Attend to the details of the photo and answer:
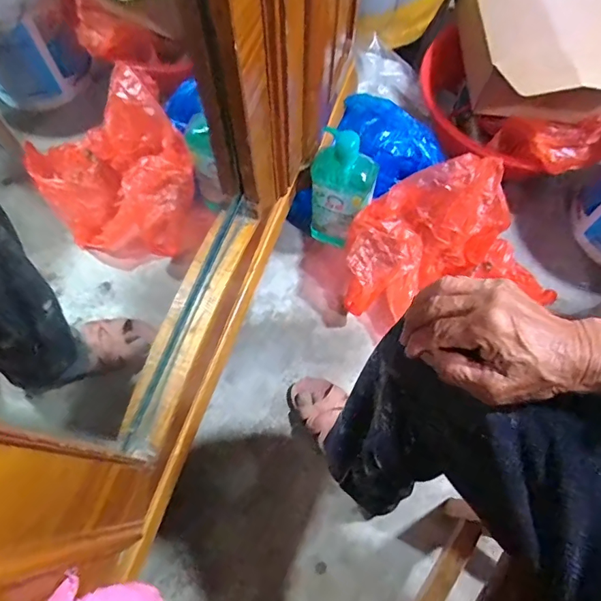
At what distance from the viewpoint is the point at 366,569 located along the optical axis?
0.67m

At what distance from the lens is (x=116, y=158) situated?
85.1 centimetres

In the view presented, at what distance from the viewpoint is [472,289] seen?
0.32m

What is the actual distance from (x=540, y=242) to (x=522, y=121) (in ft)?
1.04

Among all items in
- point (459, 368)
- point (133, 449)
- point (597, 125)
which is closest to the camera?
point (459, 368)

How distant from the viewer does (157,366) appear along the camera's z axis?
50.6 centimetres

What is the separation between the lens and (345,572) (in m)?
0.67

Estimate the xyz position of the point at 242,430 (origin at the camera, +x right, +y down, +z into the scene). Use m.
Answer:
(-0.094, 0.213, 0.749)

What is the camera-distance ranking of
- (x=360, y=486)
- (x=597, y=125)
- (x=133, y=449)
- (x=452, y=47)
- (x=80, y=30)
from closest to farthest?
(x=133, y=449), (x=360, y=486), (x=597, y=125), (x=80, y=30), (x=452, y=47)

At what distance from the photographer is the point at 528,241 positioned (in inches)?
39.50

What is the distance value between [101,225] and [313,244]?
392mm

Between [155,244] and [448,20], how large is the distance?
0.72 metres

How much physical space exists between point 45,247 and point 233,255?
45.3 cm

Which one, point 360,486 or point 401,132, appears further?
point 401,132

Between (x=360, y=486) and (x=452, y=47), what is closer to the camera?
(x=360, y=486)

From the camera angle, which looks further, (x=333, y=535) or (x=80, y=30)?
(x=80, y=30)

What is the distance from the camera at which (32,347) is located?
622mm

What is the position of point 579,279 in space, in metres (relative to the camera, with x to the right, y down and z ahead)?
(0.628, -0.048, 1.032)

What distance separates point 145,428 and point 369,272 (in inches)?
16.30

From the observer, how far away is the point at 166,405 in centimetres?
50.5

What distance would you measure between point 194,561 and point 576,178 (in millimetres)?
899

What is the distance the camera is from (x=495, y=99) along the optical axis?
758mm

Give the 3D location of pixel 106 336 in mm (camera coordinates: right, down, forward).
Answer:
(-320, 59, 756)
